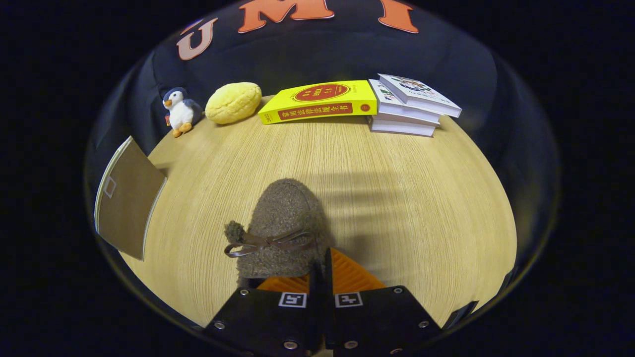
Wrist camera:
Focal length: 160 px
Operator: Could you tell me how far apart the yellow bun-shaped cushion at (233, 102) and the surface at (361, 278) really are in cm?
Robot: 46.2 cm
Operator: whats closer to the camera the surface at (437, 153) or the wooden table at (407, 208)
Robot: the wooden table at (407, 208)
Operator: What's the z-distance of the yellow bun-shaped cushion at (233, 102) from the camera in cm?
Robot: 31.8 cm
Operator: Which one is closer to the lens, the yellow book at (320, 101) or the surface at (361, 278), in this image?
Robot: the surface at (361, 278)
Operator: i need the depth for the surface at (415, 116)
(in cm)
Robot: 27.3 cm
Operator: At what distance from the camera does the surface at (335, 112) appear in cm?
Robot: 30.4 cm
Operator: What is the distance between the camera and the surface at (417, 148) in cm?
Robot: 27.7 cm
